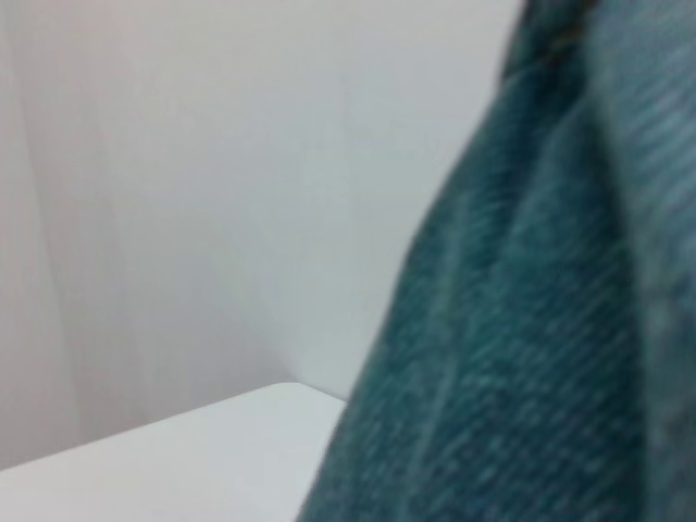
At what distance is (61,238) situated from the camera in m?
1.007

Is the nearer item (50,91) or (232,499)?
(232,499)

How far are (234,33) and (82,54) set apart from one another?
30.0 cm

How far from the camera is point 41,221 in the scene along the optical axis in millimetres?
1005

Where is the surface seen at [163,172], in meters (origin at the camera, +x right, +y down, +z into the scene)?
(-0.235, -0.111, 0.812)

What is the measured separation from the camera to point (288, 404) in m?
0.710

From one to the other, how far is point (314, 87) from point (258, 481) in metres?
0.361

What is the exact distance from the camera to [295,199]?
67.8cm

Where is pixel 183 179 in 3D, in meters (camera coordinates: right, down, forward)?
(-0.206, -0.099, 0.790)

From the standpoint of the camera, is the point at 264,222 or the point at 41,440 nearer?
the point at 264,222

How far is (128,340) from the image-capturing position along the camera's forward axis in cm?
94.9

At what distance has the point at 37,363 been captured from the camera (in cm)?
101.6

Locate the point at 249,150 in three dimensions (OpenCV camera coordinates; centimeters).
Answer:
(-11.3, -12.0, 70.6)

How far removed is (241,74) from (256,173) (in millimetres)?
102

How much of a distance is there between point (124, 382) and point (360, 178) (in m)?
0.563

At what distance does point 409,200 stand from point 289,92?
17.2 centimetres

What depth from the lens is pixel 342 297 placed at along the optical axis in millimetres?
667

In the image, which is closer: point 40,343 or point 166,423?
point 166,423

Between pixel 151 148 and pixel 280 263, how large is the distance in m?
0.243

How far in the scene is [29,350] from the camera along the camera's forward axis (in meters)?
1.006

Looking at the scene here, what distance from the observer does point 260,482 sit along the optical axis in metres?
0.552
